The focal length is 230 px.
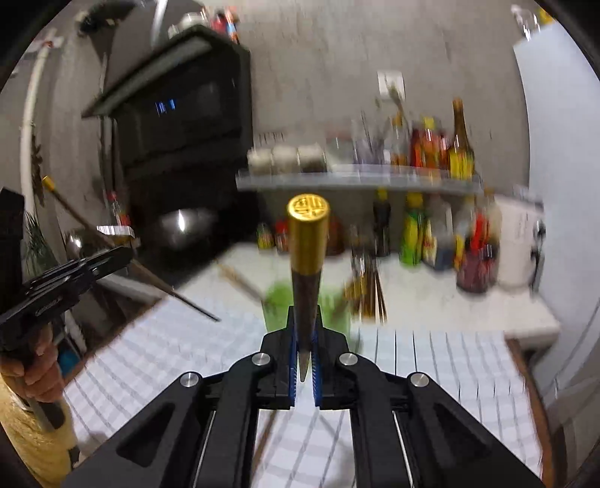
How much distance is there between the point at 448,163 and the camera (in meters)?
0.551

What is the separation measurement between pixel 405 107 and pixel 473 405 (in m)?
0.828

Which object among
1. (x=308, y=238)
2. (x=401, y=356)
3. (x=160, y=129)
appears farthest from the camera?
(x=160, y=129)

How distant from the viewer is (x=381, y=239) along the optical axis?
2.485 ft

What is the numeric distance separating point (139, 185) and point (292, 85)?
3.185ft

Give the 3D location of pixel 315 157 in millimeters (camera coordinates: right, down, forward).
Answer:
(40, -311, 678)

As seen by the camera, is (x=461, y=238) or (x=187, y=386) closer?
(x=187, y=386)

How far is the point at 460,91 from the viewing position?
19.65 inches

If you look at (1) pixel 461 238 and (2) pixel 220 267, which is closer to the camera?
(1) pixel 461 238

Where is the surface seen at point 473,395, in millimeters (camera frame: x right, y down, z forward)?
(291, 237, 260)

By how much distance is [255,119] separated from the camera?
76.3 cm

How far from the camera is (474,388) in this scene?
272 millimetres

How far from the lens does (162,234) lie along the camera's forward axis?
780 mm

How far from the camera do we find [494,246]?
0.464 m

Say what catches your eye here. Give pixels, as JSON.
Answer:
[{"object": "blurred green utensil holder", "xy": [275, 304]}]

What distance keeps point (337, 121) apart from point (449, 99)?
420mm

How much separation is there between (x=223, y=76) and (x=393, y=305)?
3.187ft

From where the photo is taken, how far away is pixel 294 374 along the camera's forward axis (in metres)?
0.074
